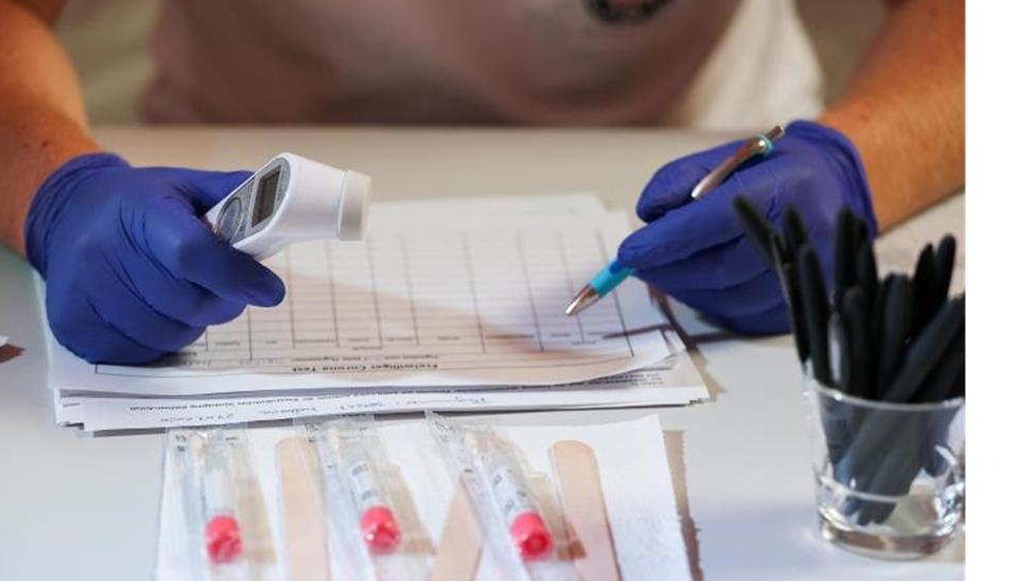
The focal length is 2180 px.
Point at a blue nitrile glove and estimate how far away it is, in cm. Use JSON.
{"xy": [718, 237], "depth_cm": 101.3}
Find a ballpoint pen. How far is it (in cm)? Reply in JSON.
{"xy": [700, 189], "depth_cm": 102.7}
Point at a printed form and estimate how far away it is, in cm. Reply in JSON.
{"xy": [416, 313], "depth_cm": 106.0}
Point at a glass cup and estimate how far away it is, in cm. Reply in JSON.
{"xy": [887, 472], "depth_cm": 86.9}
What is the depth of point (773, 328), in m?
1.053
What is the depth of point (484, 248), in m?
1.126
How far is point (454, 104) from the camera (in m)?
1.354
